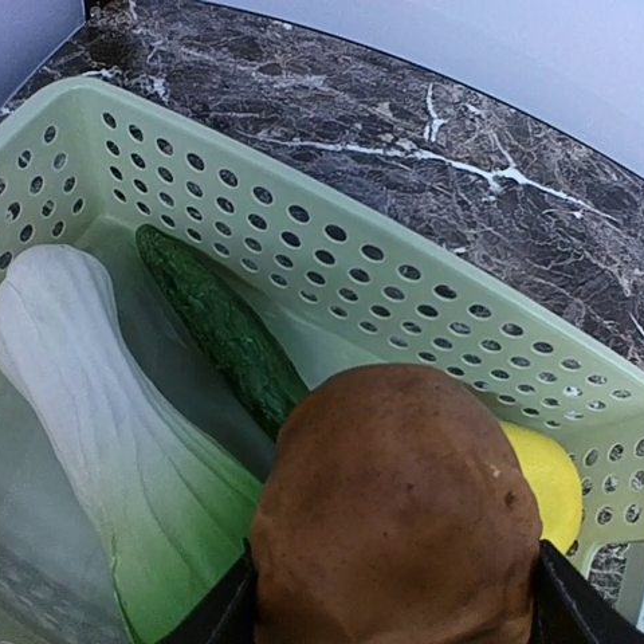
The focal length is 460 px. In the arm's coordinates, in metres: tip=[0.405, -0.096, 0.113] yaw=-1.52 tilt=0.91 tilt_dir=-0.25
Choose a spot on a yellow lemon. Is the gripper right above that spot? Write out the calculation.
Yellow lemon: pixel (549, 468)
Spot straight below the gripper: (400, 567)
Offset right in the picture ≈ 0.081 m
Offset up in the picture ≈ 0.028 m
Picture right, in the arm's axes = (cos(yaw), sin(yaw)) = (cos(-1.52), sin(-1.52)) = (0.051, -0.999)
Picture up, in the arm's axes = (-sin(yaw), cos(yaw)) = (0.999, 0.051)
Move = offset right × picture right + offset up × picture up = 0.081 × (0.051, -0.999) + 0.028 × (0.999, 0.051) = (0.032, -0.079) m
Goal = tip + move = (0.405, -0.096) + (0.032, -0.079) = (0.437, -0.175) m
Distance to move = √(0.032² + (-0.079)²) = 0.085 m
Lined up (within 0.02 m)? 0.085 ≥ 0.02, so no
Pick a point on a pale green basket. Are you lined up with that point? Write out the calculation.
Pale green basket: pixel (86, 153)
Spot straight below the gripper: (400, 567)
Offset right in the picture ≈ -0.122 m
Offset up in the picture ≈ 0.147 m
Picture right, in the arm's axes = (cos(yaw), sin(yaw)) = (cos(-1.52), sin(-1.52)) = (0.051, -0.999)
Picture up, in the arm's axes = (-sin(yaw), cos(yaw)) = (0.999, 0.051)
Move = offset right × picture right + offset up × picture up = -0.122 × (0.051, -0.999) + 0.147 × (0.999, 0.051) = (0.141, 0.129) m
Goal = tip + move = (0.405, -0.096) + (0.141, 0.129) = (0.546, 0.033) m
Distance to move = √(0.141² + 0.129²) = 0.191 m
Lined up (within 0.02 m)? 0.191 ≥ 0.02, so no
